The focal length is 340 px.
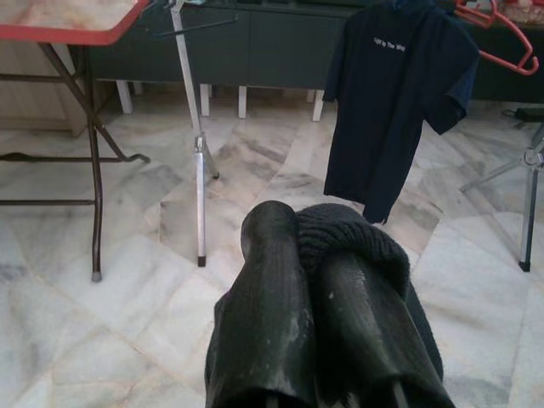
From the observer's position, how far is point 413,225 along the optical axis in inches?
47.64

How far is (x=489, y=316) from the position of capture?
954 mm

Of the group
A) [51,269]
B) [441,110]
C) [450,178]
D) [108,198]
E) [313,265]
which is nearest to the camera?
[313,265]

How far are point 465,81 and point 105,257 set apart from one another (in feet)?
3.414

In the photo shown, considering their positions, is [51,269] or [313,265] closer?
[313,265]

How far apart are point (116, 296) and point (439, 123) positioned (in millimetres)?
928

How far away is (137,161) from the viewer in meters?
1.388

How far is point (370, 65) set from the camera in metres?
0.853

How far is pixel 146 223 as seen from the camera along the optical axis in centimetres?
113.1

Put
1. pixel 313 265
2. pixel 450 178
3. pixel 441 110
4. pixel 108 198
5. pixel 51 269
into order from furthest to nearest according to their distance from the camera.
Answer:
pixel 450 178
pixel 108 198
pixel 51 269
pixel 441 110
pixel 313 265

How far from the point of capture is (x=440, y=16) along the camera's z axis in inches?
27.26

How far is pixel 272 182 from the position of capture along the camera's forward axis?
1351 mm

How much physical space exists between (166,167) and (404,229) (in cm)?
94.5

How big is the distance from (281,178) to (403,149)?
0.594 metres

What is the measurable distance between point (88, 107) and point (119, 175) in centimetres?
47.0

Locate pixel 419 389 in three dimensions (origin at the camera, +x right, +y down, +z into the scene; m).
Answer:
(0.027, 0.033, 0.061)

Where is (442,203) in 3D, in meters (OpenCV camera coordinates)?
(0.658, -0.008, 1.318)

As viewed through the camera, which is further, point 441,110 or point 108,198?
point 108,198

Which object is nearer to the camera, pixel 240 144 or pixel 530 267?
pixel 530 267

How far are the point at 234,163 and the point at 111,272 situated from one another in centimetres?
65.9

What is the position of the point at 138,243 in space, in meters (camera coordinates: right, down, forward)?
(-0.425, 0.119, 1.065)

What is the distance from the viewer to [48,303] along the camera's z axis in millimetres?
890

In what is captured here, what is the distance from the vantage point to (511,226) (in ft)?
4.078
